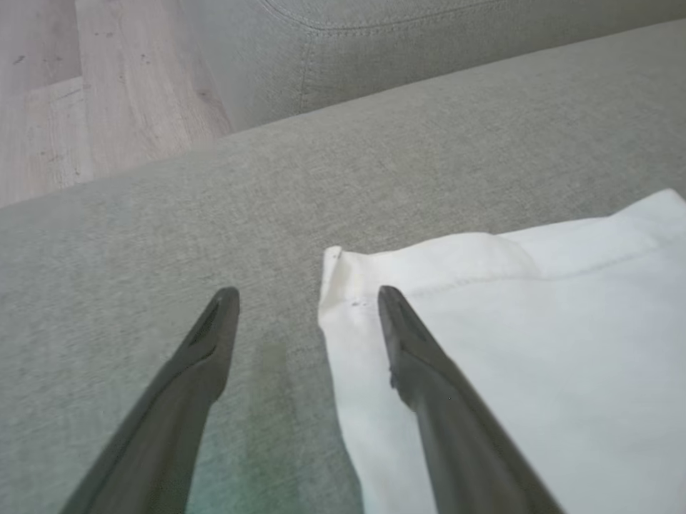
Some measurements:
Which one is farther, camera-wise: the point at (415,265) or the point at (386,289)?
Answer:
The point at (415,265) lies farther out.
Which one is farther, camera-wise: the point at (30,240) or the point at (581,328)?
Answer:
The point at (30,240) lies farther out.
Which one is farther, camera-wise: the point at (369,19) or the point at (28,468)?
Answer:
The point at (369,19) lies farther out.
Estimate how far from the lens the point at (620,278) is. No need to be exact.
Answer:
The depth is 13 cm.
